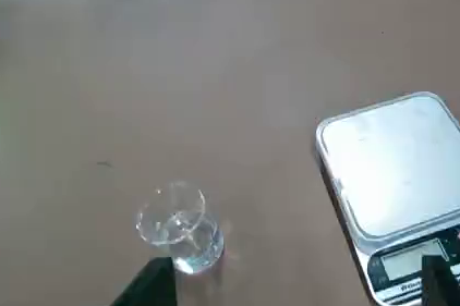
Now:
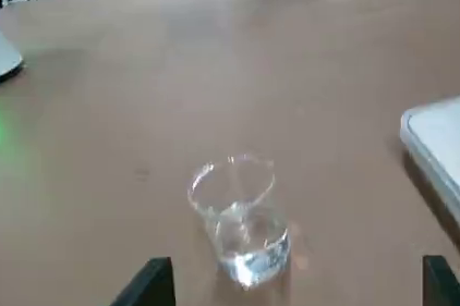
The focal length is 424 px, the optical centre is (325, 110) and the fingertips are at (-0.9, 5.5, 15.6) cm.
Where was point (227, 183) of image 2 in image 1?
[168, 201]
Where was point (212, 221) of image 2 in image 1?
[159, 234]
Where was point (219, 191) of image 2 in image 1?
[162, 207]
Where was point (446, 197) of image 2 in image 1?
[342, 208]
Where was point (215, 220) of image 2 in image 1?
[162, 230]
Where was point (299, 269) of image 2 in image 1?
[230, 261]
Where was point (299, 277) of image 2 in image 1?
[229, 268]
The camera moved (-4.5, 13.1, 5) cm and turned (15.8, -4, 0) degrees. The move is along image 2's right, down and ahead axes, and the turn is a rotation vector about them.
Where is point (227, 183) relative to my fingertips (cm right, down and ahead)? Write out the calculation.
Match in image 1: (168, 201)
Lens distortion: small
Without the rotation = (168, 201) rotated by (-15.8, 4, 0) degrees = (187, 331)
Disparity in y = 331 − 183 = 148 px
Pixels from centre = 331 − 110 = 221 px
Depth = (focal length × move down − pixels from centre × move ahead) ÷ disparity = (424 × 13.1 − 221 × 5) ÷ 148 = (5554.4 − 1105) ÷ 148 = 4449.4 ÷ 148 = 30.1 cm
Right of the camera = (x − centre x) × depth ÷ focal length = (227 − 325) × 30.1 ÷ 424 = -7.0 cm
Down from the camera = (y − centre y) × depth ÷ focal length = (183 − 110) × 30.1 ÷ 424 = 5.2 cm
Offset = (right, down, depth) − fingertips = (-7.0, 5.2, 30.1) − (-0.9, 5.5, 15.6) = (-6.1, -0.3, 14.5) cm
Would closing now pinch that exact spot? no
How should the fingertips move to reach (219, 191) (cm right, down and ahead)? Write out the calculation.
Match in image 1: (162, 207)
Lens distortion: small
Without the rotation = (162, 207) rotated by (-15.8, 4, 0) degrees = (180, 338)
Disparity in y = 338 − 191 = 147 px
Pixels from centre = 338 − 110 = 228 px
Depth = (focal length × move down − pixels from centre × move ahead) ÷ disparity = (424 × 13.1 − 228 × 5) ÷ 147 = (5554.4 − 1140) ÷ 147 = 4414.4 ÷ 147 = 30.0 cm
Right of the camera = (x − centre x) × depth ÷ focal length = (219 − 325) × 30.0 ÷ 424 = -7.5 cm
Down from the camera = (y − centre y) × depth ÷ focal length = (191 − 110) × 30.0 ÷ 424 = 5.7 cm
Offset = (right, down, depth) − fingertips = (-7.5, 5.7, 30.0) − (-0.9, 5.5, 15.6) = (-6.6, 0.2, 14.4) cm
Would closing now pinch that exact spot? no
